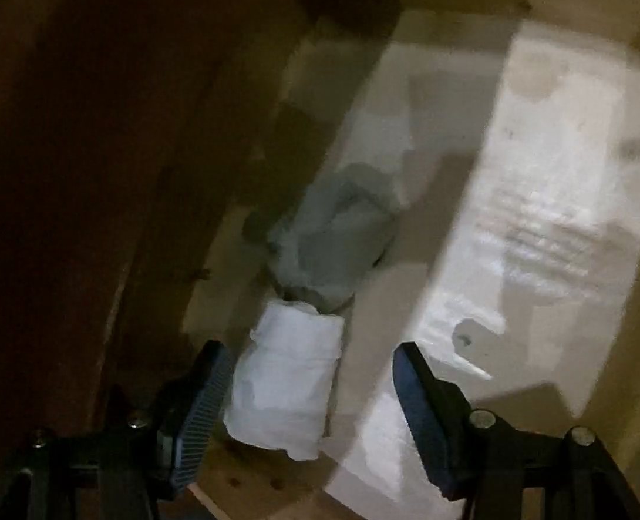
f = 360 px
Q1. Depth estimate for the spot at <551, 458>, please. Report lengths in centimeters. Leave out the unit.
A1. 6.0

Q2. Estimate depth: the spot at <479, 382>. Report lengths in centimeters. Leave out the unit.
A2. 15.5

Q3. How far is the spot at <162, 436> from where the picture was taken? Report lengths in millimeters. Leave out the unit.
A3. 71

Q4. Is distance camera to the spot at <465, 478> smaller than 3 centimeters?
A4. Nope

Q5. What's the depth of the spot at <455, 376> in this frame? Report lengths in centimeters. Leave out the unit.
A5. 16.1

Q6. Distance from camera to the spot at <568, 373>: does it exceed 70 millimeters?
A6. Yep

